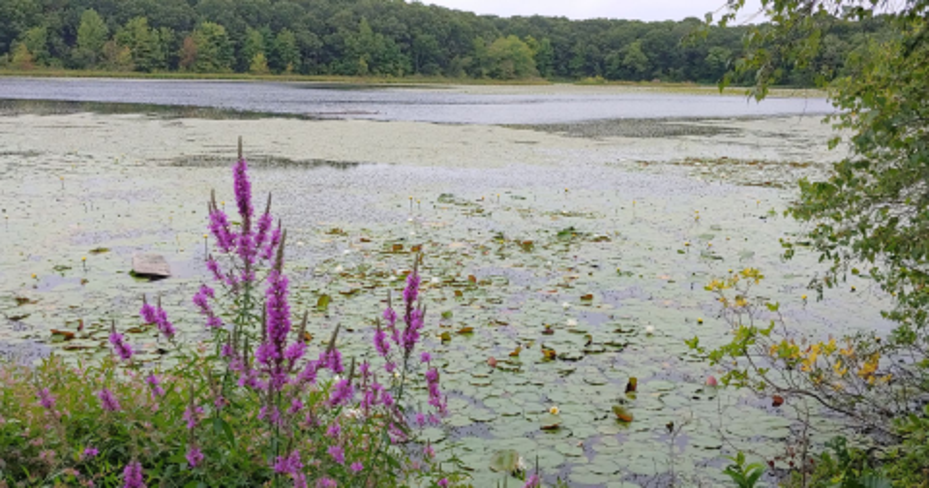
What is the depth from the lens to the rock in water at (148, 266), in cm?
679.7
